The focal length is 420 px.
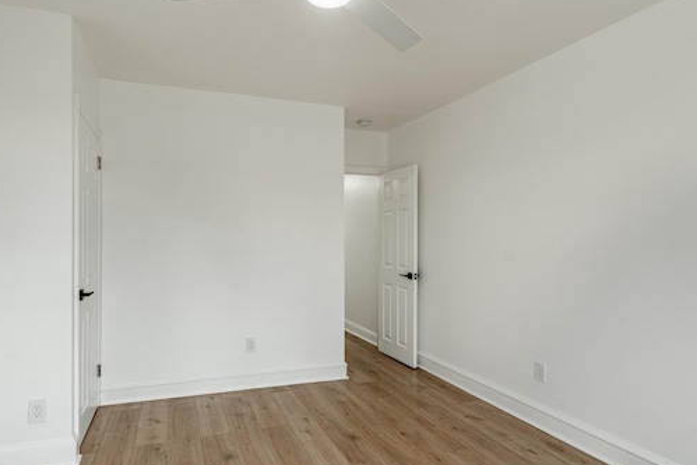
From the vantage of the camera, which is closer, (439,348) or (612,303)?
(612,303)

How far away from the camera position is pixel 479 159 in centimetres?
359

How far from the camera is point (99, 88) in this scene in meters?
3.18

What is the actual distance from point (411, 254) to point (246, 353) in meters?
1.84

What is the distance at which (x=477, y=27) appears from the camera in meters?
2.57

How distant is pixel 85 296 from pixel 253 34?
1.94 meters

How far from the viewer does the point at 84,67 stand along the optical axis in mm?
2648

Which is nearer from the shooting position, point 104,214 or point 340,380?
point 104,214

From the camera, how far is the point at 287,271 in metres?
3.74

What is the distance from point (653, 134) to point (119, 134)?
3519mm

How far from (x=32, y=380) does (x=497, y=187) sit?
3.37 m

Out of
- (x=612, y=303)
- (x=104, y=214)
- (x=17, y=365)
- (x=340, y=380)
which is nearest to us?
(x=17, y=365)

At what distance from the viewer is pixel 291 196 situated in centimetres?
376

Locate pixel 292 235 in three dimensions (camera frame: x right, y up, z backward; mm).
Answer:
(-512, -29, -3768)

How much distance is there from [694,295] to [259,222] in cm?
290

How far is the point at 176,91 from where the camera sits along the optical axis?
3.39 m

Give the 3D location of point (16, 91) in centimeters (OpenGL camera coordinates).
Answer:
(-183, 78, -221)

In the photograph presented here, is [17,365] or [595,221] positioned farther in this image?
[595,221]

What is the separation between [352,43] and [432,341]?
2.74 meters

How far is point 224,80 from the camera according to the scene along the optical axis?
327cm

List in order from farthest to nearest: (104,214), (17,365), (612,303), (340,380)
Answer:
(340,380) > (104,214) > (612,303) > (17,365)

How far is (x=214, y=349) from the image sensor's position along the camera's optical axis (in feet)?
11.3

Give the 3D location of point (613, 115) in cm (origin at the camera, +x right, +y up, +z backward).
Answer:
(152, 67, -258)
